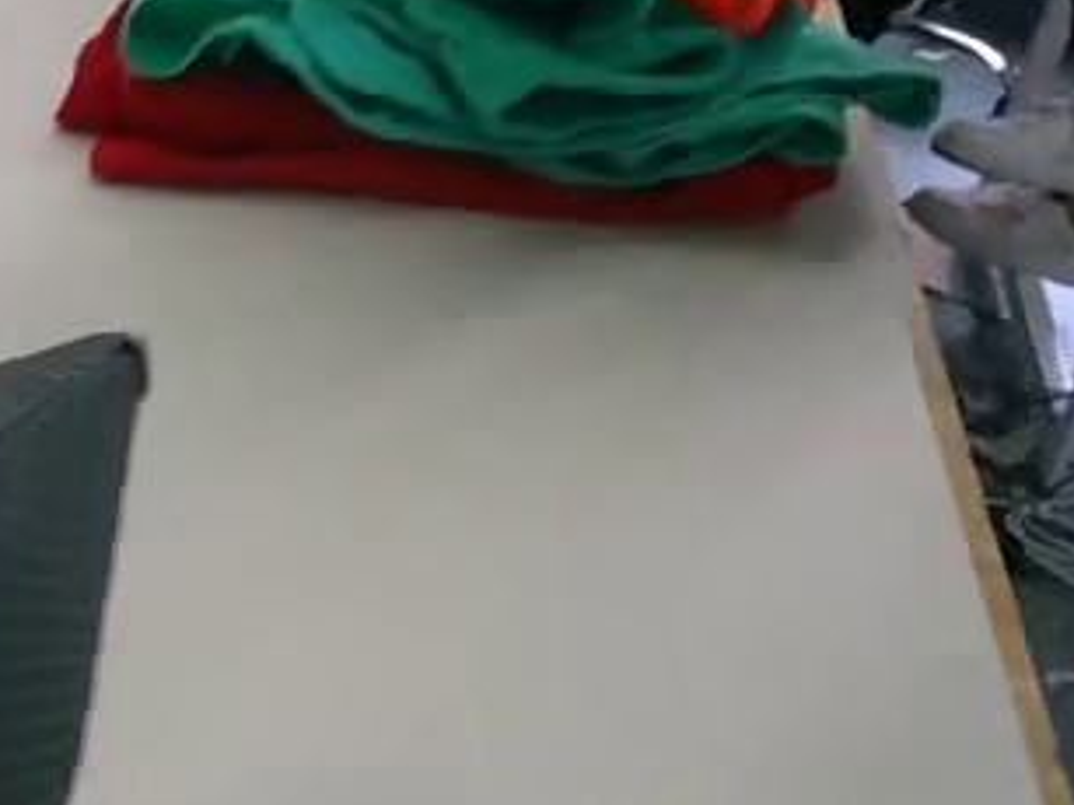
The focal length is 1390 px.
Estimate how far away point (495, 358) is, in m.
0.334
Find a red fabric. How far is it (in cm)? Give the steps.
Position in the image: (197, 131)
Edge pixels: (73, 84), (684, 223)
Apparent size = √((684 - 73)² + (223 - 84)²) = 627 px
Real size ≈ 18.3 cm
Depth = focal length · real size / apparent size = 1390 · 18.3 / 627 = 40.6 cm
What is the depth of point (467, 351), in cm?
33.5
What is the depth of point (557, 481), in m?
0.295
